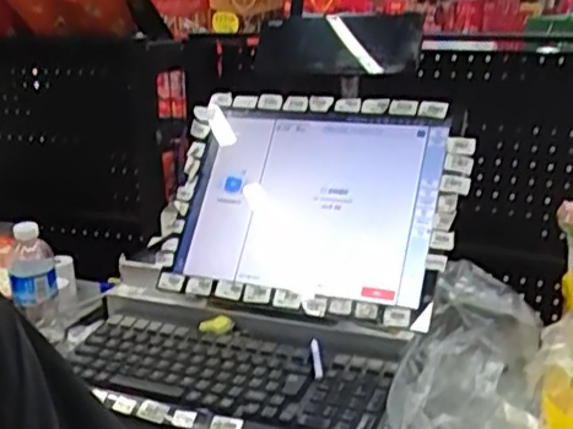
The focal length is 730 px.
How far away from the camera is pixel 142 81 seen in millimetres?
1263

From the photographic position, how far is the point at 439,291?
793 mm

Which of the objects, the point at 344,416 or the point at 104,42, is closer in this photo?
the point at 344,416

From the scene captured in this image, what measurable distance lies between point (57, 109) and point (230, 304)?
707mm

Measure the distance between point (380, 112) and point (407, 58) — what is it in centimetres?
9.0

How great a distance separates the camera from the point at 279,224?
2.963ft

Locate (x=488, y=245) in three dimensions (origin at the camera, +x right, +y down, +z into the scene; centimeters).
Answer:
(32.7, 5.1, 118.3)

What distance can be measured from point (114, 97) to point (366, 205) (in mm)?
626

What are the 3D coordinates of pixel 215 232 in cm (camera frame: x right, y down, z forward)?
(-9.2, 2.3, 94.7)

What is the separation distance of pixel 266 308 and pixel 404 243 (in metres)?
0.17

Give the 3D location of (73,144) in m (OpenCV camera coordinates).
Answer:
(-0.404, -0.133, 1.386)

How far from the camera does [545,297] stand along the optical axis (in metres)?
1.08

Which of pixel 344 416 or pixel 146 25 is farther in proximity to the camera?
pixel 146 25

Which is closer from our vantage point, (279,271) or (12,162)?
(279,271)

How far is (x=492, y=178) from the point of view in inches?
43.45

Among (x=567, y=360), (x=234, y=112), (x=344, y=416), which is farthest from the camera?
(x=234, y=112)

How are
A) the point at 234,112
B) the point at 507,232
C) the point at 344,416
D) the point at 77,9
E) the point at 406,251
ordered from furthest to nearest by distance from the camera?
the point at 77,9 → the point at 507,232 → the point at 234,112 → the point at 406,251 → the point at 344,416

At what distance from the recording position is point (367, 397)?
0.74 m

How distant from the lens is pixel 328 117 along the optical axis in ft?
3.04

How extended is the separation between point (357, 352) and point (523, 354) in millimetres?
178

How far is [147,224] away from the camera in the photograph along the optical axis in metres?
1.34

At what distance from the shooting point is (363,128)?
897 millimetres

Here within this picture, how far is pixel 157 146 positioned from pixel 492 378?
2.455 feet
